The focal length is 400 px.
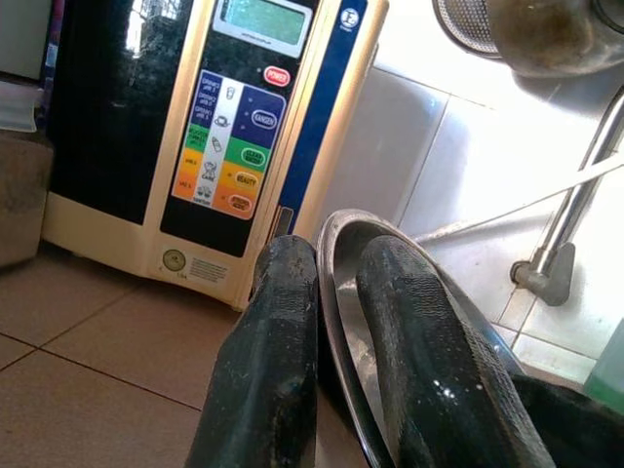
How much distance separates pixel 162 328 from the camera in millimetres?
313

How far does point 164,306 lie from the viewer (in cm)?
34.1

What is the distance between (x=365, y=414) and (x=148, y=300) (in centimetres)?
31.4

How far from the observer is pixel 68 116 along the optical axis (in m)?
0.31

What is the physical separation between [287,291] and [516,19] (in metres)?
0.41

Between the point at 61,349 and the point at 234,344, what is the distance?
250 millimetres

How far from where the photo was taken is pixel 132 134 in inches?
12.09

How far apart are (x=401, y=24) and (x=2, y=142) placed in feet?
1.32

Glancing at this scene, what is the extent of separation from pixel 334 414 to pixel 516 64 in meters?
0.44

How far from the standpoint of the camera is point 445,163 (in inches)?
18.51

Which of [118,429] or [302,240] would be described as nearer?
[302,240]

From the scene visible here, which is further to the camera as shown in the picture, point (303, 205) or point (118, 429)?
point (303, 205)

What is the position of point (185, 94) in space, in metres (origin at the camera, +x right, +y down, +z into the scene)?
(-0.098, -0.108, 0.299)

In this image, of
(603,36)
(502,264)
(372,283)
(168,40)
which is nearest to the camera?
(372,283)

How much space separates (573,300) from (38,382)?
0.55 meters

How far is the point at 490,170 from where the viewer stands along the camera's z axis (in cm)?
46.8

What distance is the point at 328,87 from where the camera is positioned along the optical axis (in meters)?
0.30

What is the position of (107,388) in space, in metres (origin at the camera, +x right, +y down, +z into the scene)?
(-0.126, 0.093, 0.239)

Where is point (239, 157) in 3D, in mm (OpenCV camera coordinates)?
(-58, -61, 308)

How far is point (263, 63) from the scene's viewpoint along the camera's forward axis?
29.3cm

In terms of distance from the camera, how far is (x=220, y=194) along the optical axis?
31.4 centimetres

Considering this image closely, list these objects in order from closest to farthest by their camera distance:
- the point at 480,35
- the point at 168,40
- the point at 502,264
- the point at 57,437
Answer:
1. the point at 57,437
2. the point at 168,40
3. the point at 480,35
4. the point at 502,264

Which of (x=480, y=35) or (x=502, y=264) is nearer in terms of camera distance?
(x=480, y=35)
